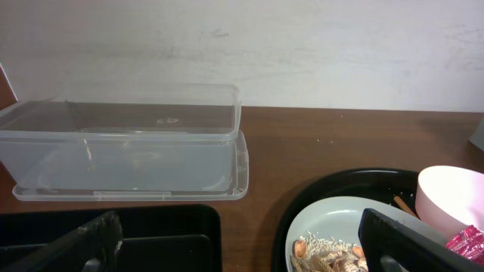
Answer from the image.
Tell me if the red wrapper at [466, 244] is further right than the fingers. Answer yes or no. yes
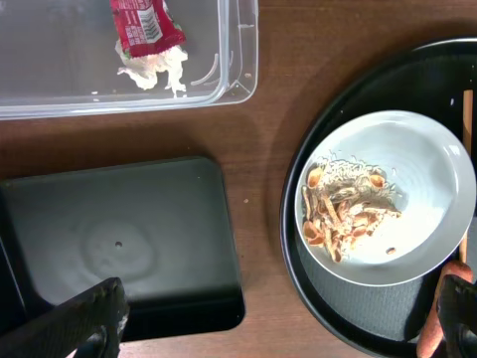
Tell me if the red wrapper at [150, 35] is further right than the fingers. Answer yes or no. no
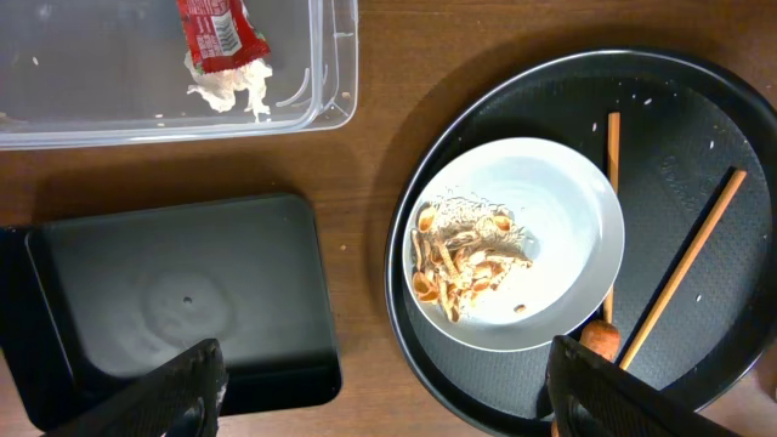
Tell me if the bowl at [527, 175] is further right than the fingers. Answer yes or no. yes
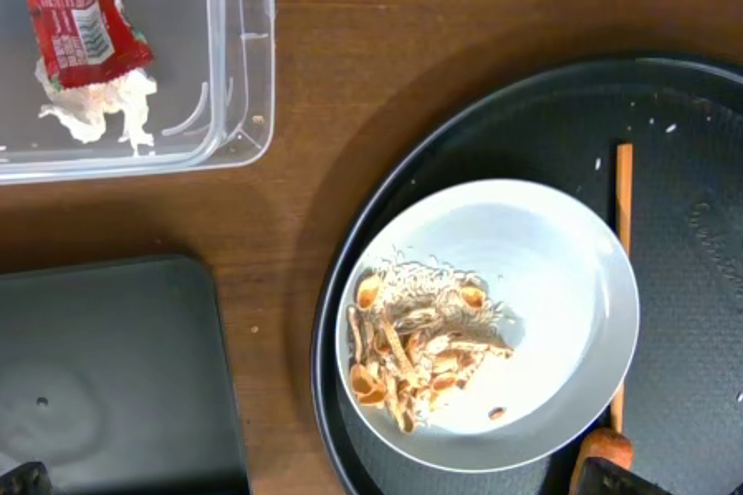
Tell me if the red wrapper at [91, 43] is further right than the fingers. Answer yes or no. no
